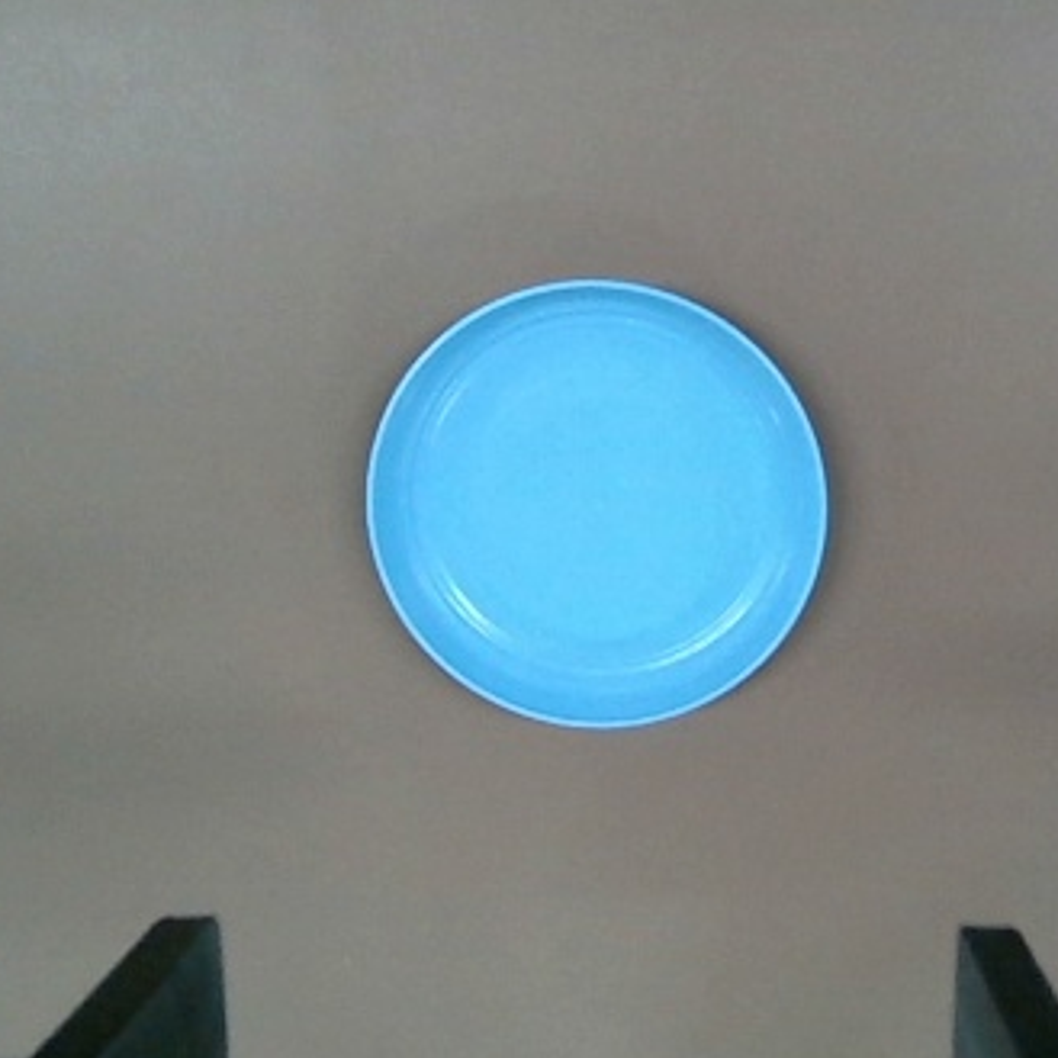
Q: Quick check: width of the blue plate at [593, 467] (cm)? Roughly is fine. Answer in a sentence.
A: I'd say 20 cm.
